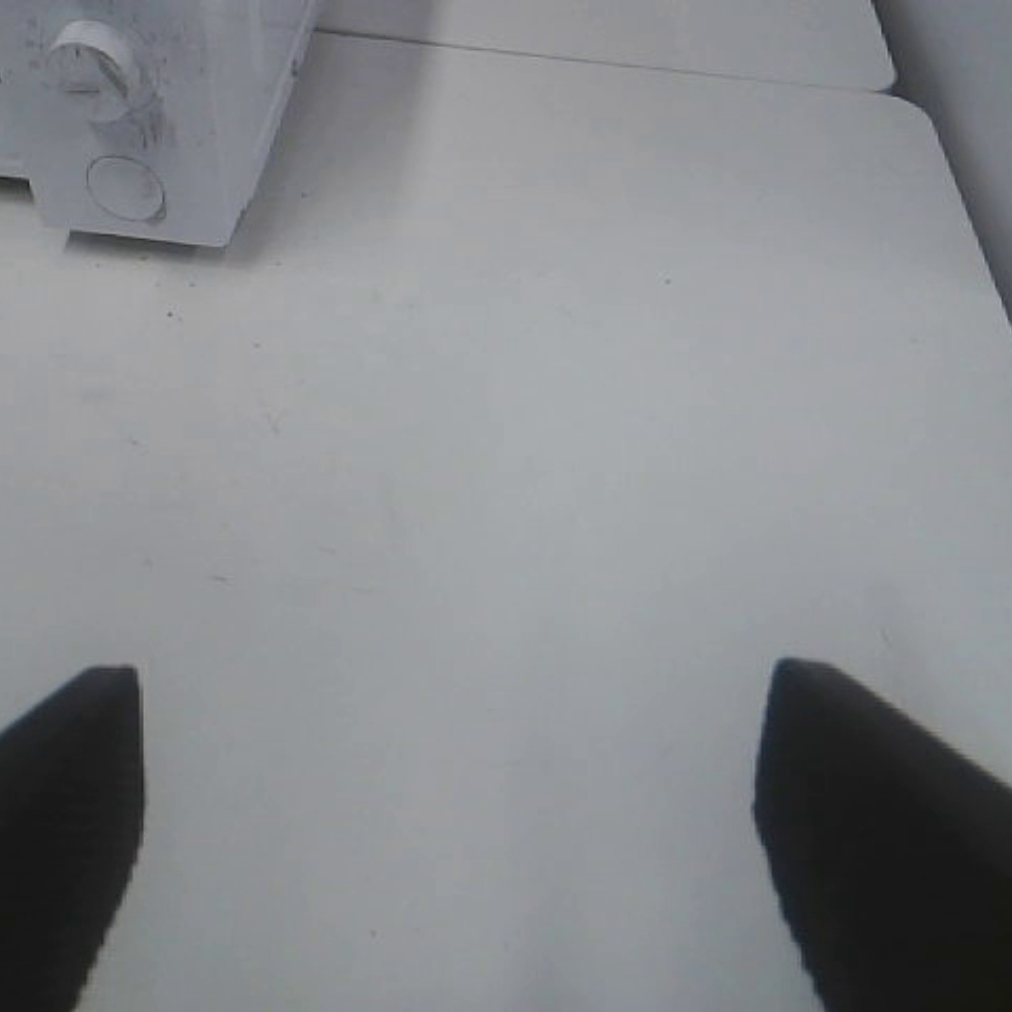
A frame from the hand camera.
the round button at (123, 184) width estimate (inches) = 1.4
